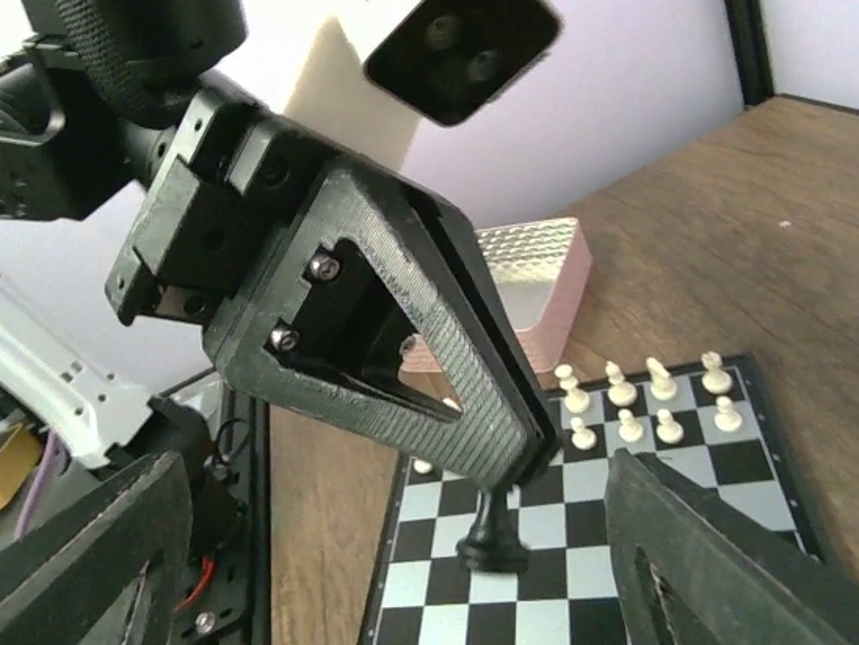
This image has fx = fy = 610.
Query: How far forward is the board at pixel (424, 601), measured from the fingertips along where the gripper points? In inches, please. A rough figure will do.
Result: Roughly 8 inches ahead of the tips.
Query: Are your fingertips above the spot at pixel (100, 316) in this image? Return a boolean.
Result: False.
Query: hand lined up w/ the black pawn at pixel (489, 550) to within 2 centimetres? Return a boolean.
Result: False
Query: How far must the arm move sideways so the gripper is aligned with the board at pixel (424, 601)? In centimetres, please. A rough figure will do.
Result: 2 centimetres right, approximately.
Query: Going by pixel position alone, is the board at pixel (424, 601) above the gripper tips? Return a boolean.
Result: False.
